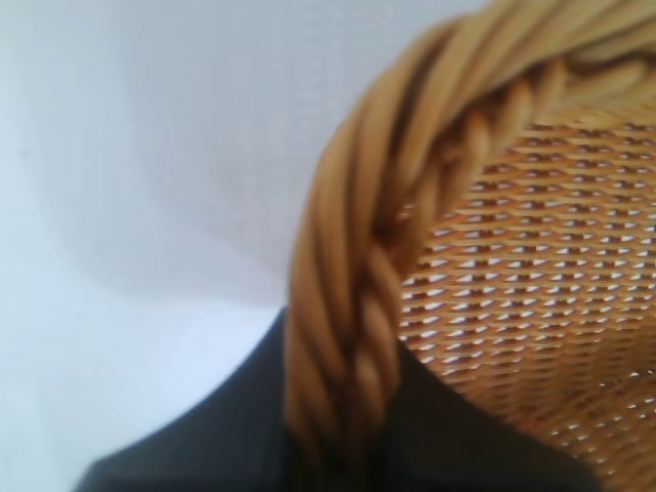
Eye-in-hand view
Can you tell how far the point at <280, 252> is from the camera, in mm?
230 mm

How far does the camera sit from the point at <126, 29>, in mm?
182 mm

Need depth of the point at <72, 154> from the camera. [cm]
18.7 cm

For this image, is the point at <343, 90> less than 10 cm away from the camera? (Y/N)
N

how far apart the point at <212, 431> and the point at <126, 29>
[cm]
15.8 cm

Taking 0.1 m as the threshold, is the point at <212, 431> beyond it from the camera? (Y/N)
N

